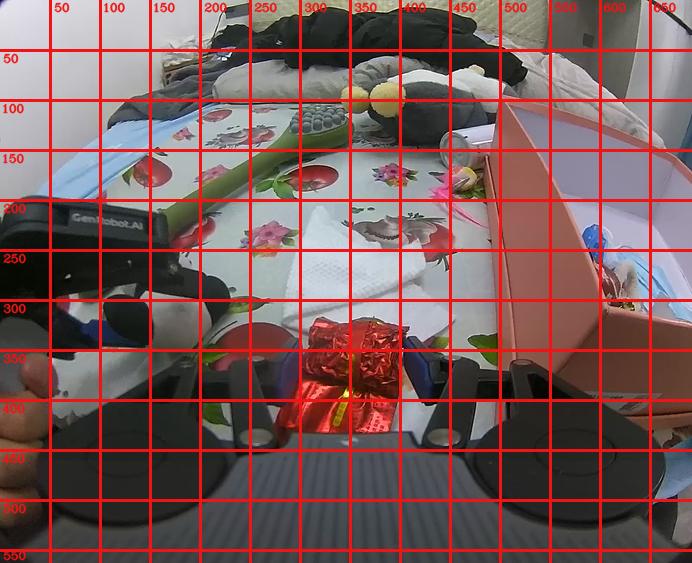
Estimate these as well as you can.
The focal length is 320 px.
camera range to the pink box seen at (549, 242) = 15.4 cm.
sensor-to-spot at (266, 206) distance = 35.5 cm.
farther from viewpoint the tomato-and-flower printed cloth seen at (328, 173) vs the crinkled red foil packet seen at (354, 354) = The tomato-and-flower printed cloth.
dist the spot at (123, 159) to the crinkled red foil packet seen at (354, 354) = 60.9 cm.
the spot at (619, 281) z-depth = 22.1 cm.
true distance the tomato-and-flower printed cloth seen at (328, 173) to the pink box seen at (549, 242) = 30.4 cm.
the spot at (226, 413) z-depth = 18.4 cm.
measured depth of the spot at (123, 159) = 47.8 cm.
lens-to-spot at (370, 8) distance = 140.6 cm.
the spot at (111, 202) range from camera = 32.0 cm.
